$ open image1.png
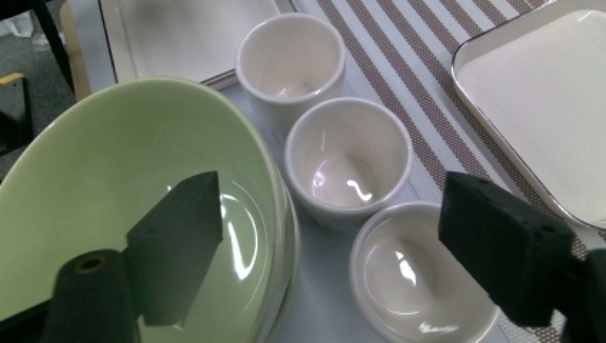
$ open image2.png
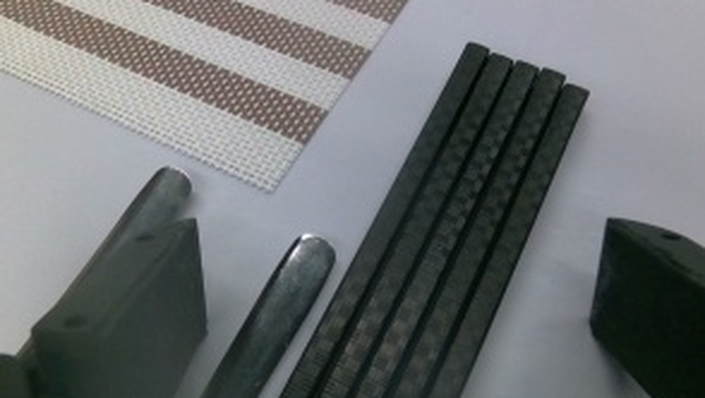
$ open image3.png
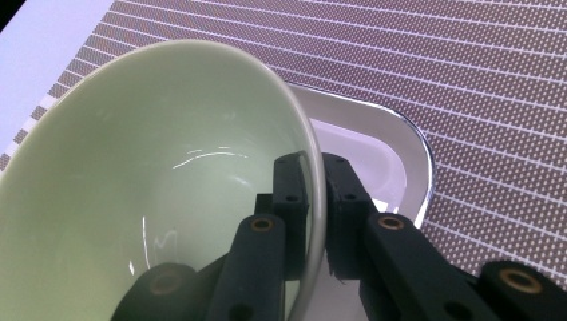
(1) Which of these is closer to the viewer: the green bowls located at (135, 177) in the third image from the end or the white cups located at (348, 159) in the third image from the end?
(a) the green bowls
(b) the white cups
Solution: (a)
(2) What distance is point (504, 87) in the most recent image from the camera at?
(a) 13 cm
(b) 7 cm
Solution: (a)
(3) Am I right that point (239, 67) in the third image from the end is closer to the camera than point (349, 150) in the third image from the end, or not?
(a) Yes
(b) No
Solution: (a)
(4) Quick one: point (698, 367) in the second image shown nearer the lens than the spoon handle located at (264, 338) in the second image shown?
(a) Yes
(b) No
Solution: (a)
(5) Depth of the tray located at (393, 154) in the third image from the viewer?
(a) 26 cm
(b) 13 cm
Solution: (b)
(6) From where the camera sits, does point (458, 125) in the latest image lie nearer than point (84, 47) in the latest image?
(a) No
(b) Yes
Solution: (b)
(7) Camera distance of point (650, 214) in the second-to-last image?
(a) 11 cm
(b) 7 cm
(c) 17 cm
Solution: (a)
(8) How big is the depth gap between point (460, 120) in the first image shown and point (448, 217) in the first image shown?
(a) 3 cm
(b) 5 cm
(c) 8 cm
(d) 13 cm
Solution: (d)
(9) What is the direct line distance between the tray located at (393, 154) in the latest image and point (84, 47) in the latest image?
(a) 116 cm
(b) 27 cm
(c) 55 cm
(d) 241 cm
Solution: (b)
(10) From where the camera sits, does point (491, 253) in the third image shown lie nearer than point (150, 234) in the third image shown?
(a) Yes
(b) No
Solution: (a)
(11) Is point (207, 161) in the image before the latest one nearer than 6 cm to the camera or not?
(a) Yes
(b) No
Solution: (b)
